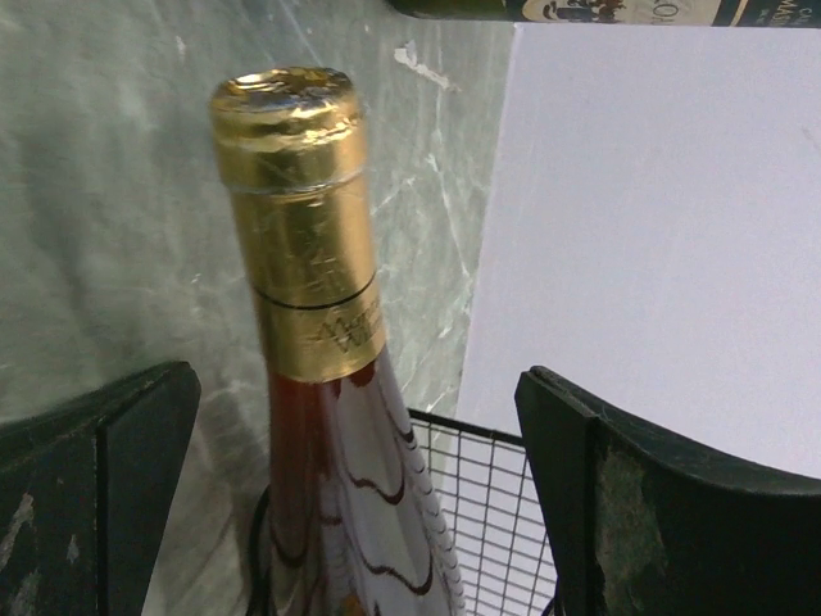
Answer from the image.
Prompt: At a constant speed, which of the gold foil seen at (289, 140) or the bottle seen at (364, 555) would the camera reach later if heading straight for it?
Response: The bottle

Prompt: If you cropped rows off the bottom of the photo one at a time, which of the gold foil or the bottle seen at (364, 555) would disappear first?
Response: The bottle

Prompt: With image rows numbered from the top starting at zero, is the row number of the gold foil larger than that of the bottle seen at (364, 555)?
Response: No

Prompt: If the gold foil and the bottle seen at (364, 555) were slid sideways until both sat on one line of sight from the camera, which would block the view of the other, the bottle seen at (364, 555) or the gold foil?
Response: The gold foil

